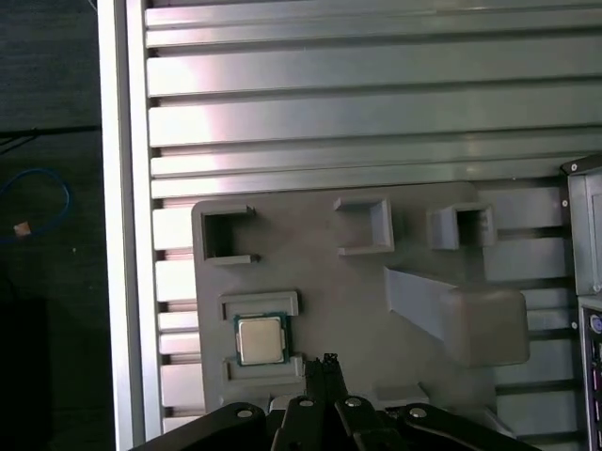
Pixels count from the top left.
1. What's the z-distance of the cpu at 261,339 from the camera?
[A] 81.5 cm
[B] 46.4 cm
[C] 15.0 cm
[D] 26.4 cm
[D] 26.4 cm
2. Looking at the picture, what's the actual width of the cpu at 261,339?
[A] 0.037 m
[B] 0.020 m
[A] 0.037 m
